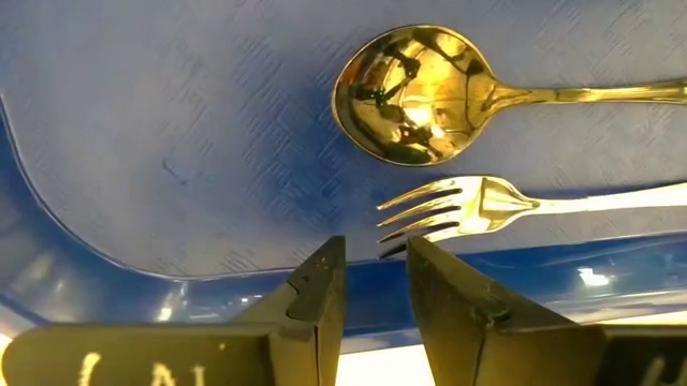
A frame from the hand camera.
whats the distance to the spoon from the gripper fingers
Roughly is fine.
Approx. 50 millimetres
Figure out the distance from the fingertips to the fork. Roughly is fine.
Approx. 41 millimetres
